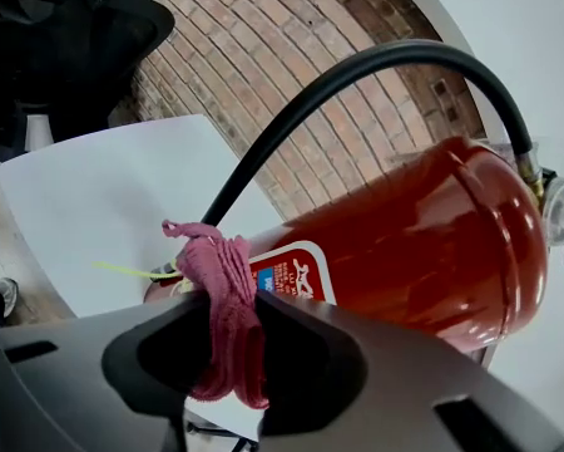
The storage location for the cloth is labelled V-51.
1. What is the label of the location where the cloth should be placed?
V-51
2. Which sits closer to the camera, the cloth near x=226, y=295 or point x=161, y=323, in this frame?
Point x=161, y=323.
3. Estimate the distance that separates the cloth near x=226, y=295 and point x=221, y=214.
About 6.2 cm.
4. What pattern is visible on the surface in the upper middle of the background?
A brick pattern
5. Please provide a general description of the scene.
A gripper with dark fingertips holds a bunched pink cloth in front of a red cylinder with a black hose, which resembles a fire extinguisher. Behind them are a white surface, a brick-patterned area and a black object at the upper left. The view appears tilted.
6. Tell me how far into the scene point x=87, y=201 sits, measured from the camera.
About 20.9 cm.
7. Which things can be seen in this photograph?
A pink cloth, a red cylinder with a black hose and a label, a white surface, a brick-patterned area and a gripper are in view.
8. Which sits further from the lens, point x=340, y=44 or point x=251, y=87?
Point x=251, y=87.
